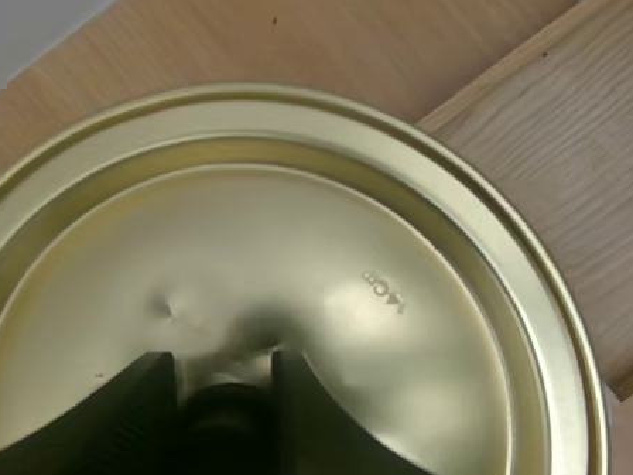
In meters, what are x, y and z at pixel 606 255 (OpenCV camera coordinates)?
(0.137, 0.008, 0.266)

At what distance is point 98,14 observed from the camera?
11.09 inches

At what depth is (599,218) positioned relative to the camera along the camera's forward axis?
26.7 cm

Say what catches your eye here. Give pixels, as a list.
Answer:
- lid (392, 334)
- knob (223, 467)

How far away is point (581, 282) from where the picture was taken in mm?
265

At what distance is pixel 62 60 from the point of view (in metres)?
0.280

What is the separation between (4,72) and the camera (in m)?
0.276

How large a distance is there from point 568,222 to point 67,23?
10.62 inches

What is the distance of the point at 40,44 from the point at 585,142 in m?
0.277

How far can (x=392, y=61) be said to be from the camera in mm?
281

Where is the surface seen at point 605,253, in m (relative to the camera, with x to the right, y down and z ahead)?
(0.137, 0.008, 0.266)

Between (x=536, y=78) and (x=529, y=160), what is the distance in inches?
1.59

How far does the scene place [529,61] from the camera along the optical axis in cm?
27.2

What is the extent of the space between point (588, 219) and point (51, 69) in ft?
0.916

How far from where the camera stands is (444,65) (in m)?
0.281
